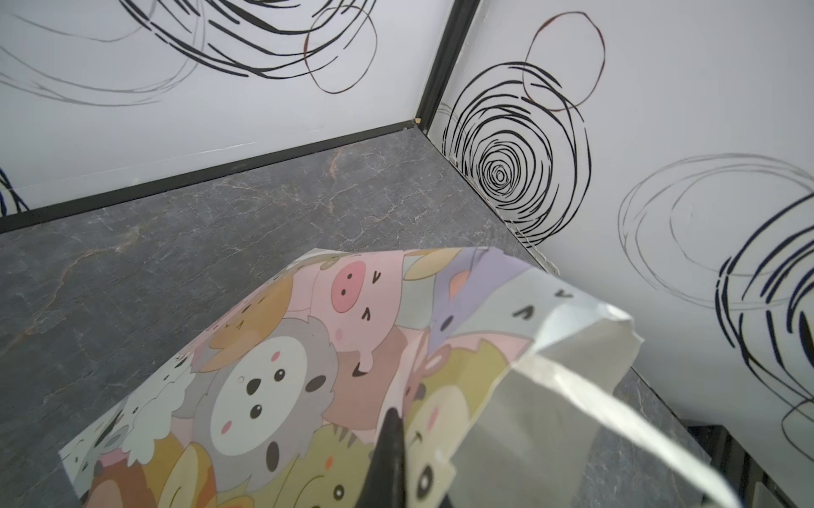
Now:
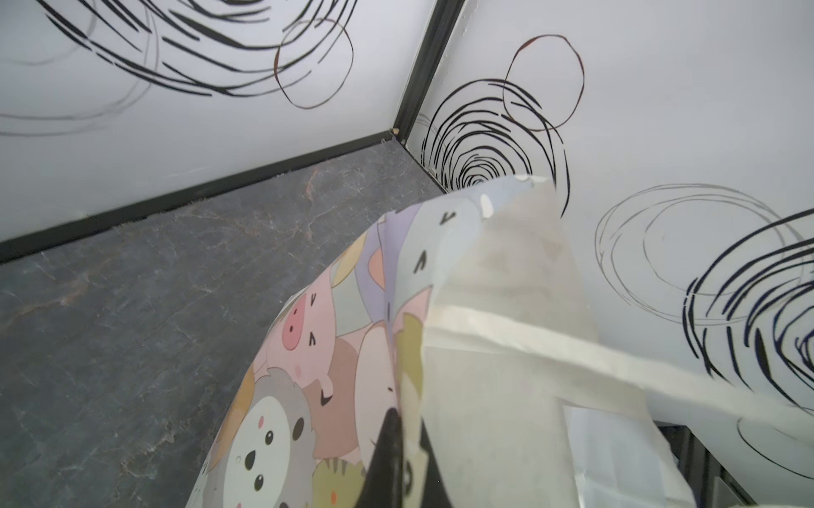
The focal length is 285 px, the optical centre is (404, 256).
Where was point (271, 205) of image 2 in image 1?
[297, 180]
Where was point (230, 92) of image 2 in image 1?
[265, 73]
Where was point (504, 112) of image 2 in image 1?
[524, 94]
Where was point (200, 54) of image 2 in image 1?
[239, 37]
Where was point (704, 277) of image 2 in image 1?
[738, 256]
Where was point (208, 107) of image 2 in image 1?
[245, 87]
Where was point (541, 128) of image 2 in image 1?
[561, 108]
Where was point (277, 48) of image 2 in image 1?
[307, 33]
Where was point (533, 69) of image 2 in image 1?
[552, 49]
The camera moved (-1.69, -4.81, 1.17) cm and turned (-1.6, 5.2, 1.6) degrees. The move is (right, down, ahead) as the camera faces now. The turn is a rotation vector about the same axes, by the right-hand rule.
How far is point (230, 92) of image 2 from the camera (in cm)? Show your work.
Match in image 1: (265, 73)
Lens distortion: small, but non-square pixels can throw off triangulation
Depth ≈ 35.0 cm
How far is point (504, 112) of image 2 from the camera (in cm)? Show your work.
Match in image 1: (524, 94)
Lens distortion: small, but non-square pixels can throw off triangulation
Depth ≈ 47.5 cm
